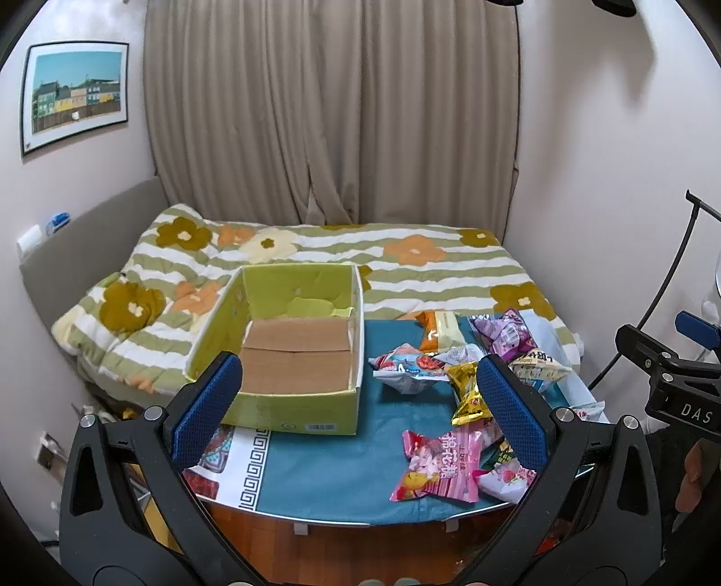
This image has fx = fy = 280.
Tell me how much more distant the spot at (x=586, y=289) is than the teal cloth seen at (x=343, y=464). Answer in m. -> 0.483 m.
Tell me how much more distant the spot at (x=263, y=58) is than the yellow-green cardboard box seen at (x=289, y=413). Answer in m. -> 0.694 m.
Tell me how much more distant the spot at (x=509, y=327) is than the spot at (x=253, y=454). Answer in m. -> 0.133 m.
